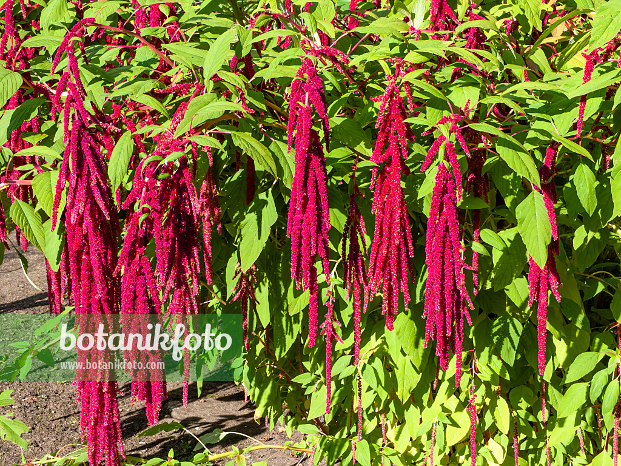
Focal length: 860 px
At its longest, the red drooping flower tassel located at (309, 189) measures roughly 35.8 cm.
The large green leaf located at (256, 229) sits 127.7 cm from the camera.
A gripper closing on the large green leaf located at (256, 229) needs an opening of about 4.4 cm.
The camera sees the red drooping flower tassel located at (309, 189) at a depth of 104.8 cm.
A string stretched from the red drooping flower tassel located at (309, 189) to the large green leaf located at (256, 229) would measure 24.7 cm.
